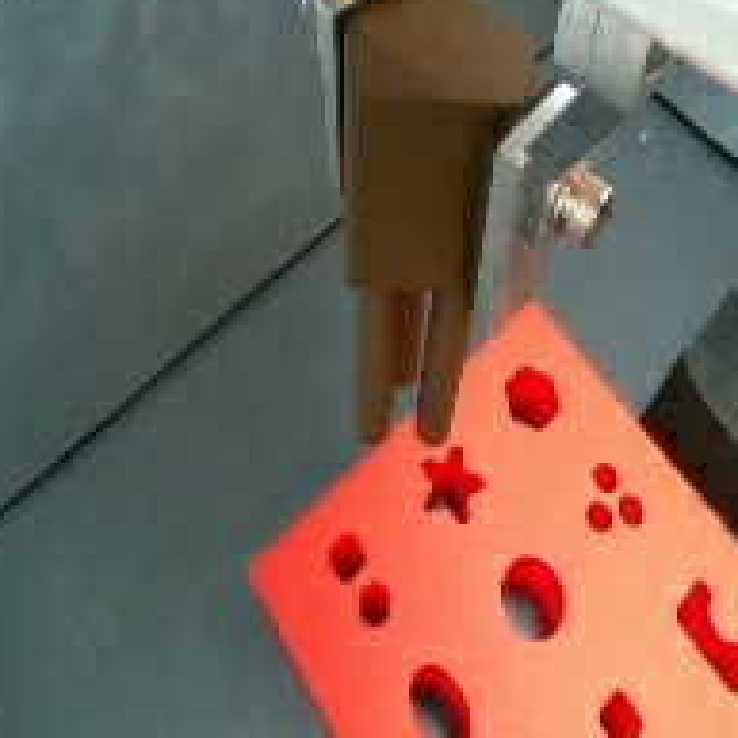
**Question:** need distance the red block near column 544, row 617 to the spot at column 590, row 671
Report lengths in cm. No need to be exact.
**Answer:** 4 centimeters

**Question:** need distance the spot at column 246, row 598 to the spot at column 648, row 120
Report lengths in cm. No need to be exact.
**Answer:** 47 centimeters

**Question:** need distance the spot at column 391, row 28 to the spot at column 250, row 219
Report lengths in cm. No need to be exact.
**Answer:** 34 centimeters

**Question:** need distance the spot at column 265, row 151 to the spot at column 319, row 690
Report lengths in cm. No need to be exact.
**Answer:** 29 centimeters

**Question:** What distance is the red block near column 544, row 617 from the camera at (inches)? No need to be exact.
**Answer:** 14 inches

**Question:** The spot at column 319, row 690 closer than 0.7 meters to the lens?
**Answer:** Yes

